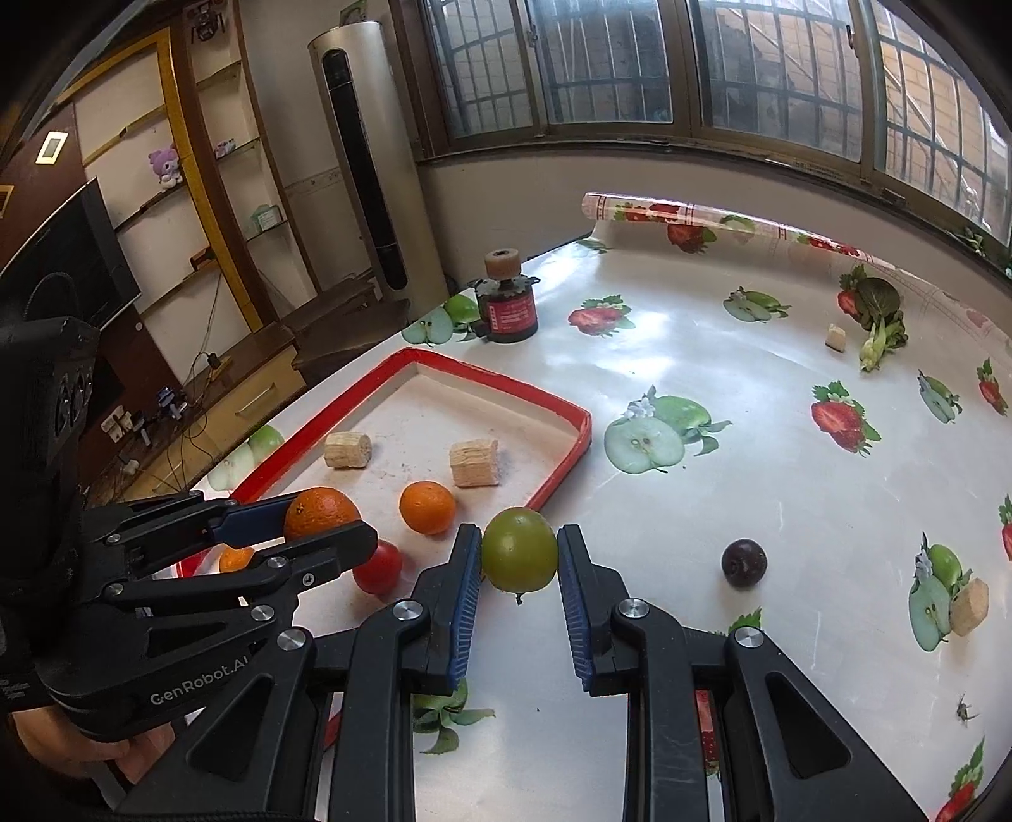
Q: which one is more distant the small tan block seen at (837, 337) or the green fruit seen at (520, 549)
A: small tan block
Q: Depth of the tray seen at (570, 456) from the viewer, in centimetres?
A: 23.7
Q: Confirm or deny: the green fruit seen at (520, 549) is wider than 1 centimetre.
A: yes
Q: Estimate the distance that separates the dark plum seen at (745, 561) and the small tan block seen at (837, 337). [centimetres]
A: 30.5
